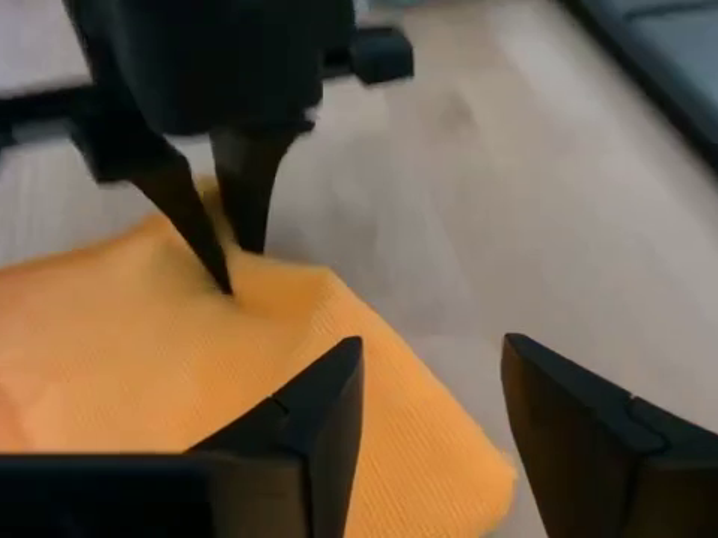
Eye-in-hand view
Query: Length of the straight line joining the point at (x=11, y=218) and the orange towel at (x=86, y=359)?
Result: 10.5 centimetres
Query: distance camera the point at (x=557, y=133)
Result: 28.8 centimetres
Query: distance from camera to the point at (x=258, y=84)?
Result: 12.6 centimetres
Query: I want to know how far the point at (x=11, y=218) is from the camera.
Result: 25.8 centimetres
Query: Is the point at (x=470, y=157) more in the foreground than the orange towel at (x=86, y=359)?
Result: No
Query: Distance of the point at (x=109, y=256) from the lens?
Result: 23.6 centimetres
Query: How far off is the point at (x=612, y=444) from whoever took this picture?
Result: 6.1 centimetres
